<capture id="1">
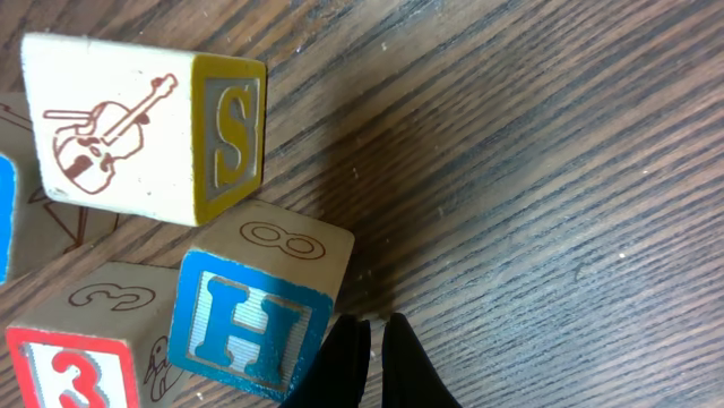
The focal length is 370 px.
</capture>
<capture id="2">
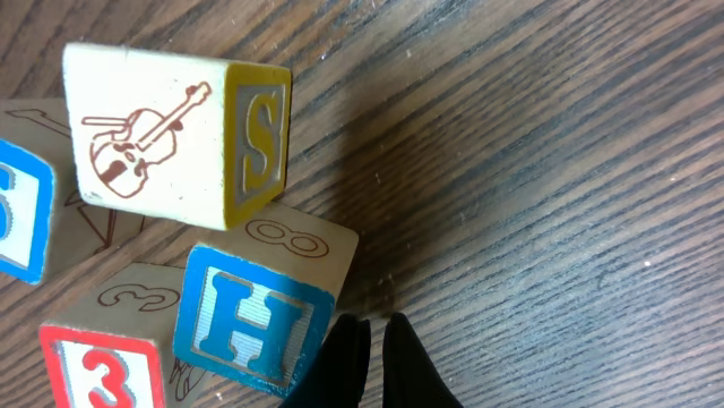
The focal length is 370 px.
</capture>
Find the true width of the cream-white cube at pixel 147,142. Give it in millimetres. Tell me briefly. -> Just about 29 mm.
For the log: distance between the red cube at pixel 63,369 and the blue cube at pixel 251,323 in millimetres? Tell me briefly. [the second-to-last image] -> My estimate is 49 mm.
